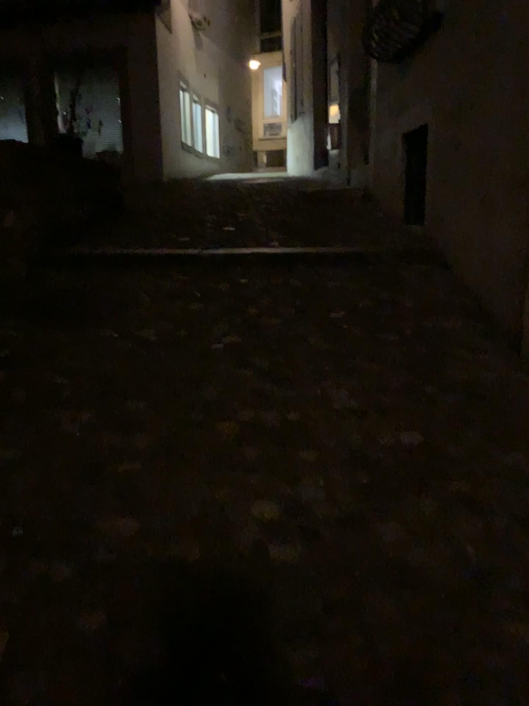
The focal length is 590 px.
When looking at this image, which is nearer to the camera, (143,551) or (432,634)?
(432,634)

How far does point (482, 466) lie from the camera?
6.50 feet

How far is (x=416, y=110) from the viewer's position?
4609mm

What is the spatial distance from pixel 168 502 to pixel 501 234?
2.08 meters

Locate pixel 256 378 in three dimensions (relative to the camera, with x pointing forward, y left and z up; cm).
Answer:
(260, 3, -14)

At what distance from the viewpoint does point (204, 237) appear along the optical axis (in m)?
4.73

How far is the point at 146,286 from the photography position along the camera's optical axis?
12.1ft

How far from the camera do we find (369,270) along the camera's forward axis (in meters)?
3.95

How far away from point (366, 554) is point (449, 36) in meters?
3.47

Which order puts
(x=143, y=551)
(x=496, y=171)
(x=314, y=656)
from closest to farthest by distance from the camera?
1. (x=314, y=656)
2. (x=143, y=551)
3. (x=496, y=171)

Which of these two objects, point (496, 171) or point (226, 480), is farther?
point (496, 171)

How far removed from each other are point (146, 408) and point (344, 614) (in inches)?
46.3

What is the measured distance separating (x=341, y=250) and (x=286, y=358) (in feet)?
5.92

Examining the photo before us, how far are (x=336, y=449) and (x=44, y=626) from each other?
1096 millimetres

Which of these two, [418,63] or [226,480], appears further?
[418,63]

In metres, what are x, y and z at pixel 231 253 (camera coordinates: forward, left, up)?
(4.34, 0.24, 0.67)

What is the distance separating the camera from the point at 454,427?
2195mm

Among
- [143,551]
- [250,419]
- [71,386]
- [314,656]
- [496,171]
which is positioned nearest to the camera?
[314,656]

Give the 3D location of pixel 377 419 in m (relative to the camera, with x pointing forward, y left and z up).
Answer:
(2.28, -0.44, -0.29)

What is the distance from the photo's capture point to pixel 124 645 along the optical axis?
1387 millimetres

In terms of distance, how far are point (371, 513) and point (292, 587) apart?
1.27ft

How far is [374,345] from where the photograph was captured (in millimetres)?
2875

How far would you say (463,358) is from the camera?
270 centimetres
